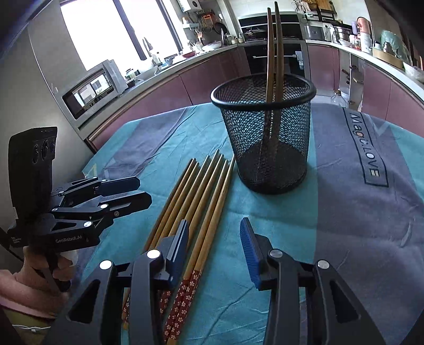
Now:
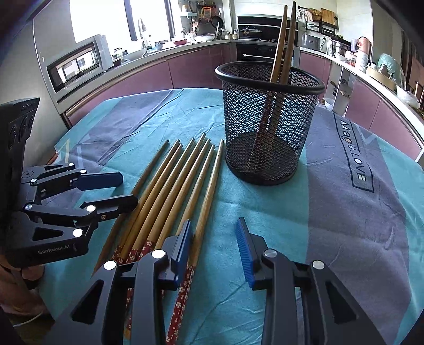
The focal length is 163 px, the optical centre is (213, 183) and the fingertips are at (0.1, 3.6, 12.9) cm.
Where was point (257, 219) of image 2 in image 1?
[266, 227]
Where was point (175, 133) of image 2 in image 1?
[191, 151]
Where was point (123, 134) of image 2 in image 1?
[145, 157]
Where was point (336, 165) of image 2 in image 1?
[347, 164]
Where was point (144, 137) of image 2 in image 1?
[165, 158]
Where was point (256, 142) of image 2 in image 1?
[261, 155]
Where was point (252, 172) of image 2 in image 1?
[261, 183]
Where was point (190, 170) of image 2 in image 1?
[206, 185]
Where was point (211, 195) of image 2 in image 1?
[221, 206]
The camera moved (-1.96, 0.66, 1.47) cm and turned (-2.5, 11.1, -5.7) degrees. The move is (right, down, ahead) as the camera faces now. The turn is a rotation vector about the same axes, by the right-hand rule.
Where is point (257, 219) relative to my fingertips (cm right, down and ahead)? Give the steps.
In image 1: (266, 227)
Lens distortion: too large to triangulate
Depth by eye: about 12.9 cm
Right of the camera: about 3.6 cm
Down from the camera: about 3.0 cm
From the fingertips = (right, down, depth) - fingertips = (3.6, 3.0, 12.9) - (0.1, 3.6, 12.9) = (3.5, -0.6, 0.0) cm
Is that point where the fingertips would close? maybe
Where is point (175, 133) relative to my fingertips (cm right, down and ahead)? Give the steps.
In image 1: (191, 151)
Lens distortion: too large to triangulate
Depth by eye: about 21.5 cm
Right of the camera: about -5.3 cm
Down from the camera: about -7.0 cm
From the fingertips = (right, down, depth) - fingertips = (-5.3, -7.0, 21.5) - (0.1, 3.6, 12.9) = (-5.4, -10.6, 8.6) cm
Is that point where the fingertips would close? no
